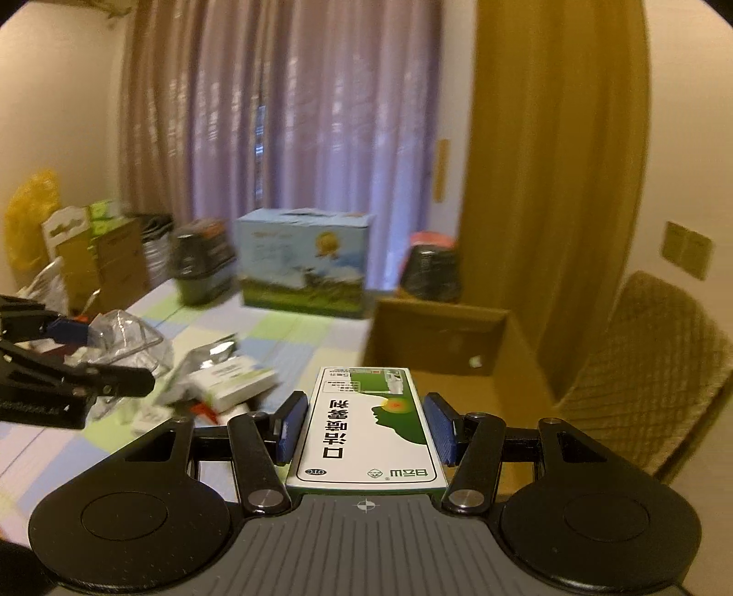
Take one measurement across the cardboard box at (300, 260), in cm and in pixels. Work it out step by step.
Physical size ≈ 21.9 cm
Opposite edges: (297, 310), (304, 209)
Apparent size = √((304 − 297)² + (310 − 209)²) = 101 px
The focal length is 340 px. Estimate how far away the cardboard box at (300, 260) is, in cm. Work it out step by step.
Depth = focal length × physical size / apparent size = 340 × 21.9 / 101 = 73.7 cm
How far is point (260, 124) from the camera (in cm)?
141.1
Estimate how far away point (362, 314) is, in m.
0.747
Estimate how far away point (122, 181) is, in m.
1.585
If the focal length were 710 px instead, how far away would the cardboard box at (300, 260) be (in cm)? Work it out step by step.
Depth = focal length × physical size / apparent size = 710 × 21.9 / 101 = 154.0 cm
